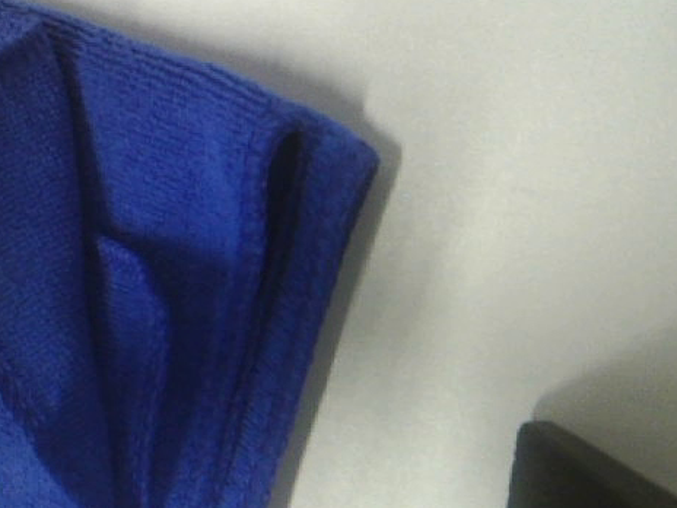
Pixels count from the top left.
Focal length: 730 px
With the gripper as reference, the blue towel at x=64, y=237 sits to the left.
